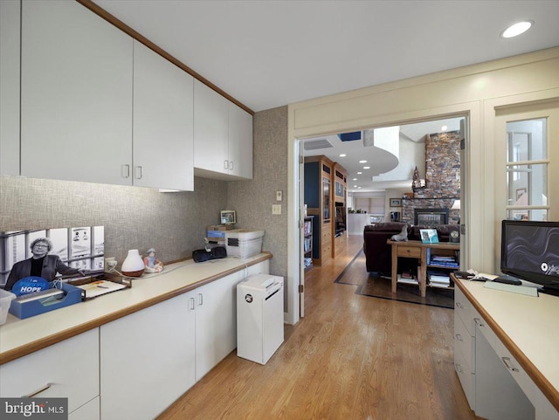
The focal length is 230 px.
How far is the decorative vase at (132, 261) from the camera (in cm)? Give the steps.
Edges: (132, 249), (132, 277)
Actual span ≈ 19.3 cm
Span in the image = 277 - 249 = 28 px
Depth = focal length × actual span / span in the image = 230 × 19.3 / 28 = 158.5 cm
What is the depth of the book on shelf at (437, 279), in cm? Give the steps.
Edges: (427, 279), (450, 281)
Actual span ≈ 32.2 cm
Span in the image = √((450 - 427)² + (281 - 279)²) = 23 px
Depth = focal length × actual span / span in the image = 230 × 32.2 / 23 = 322.0 cm
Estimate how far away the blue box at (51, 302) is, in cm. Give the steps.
Edges: (9, 311), (82, 289)
Actual span ≈ 36.0 cm
Span in the image = √((82 - 9)² + (311 - 289)²) = 76 px
Depth = focal length × actual span / span in the image = 230 × 36.0 / 76 = 108.9 cm
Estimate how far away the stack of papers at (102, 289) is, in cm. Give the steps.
Edges: (82, 295), (123, 284)
Actual span ≈ 26.0 cm
Span in the image = √((123 - 82)² + (295 - 284)²) = 42 px
Depth = focal length × actual span / span in the image = 230 × 26.0 / 42 = 142.4 cm
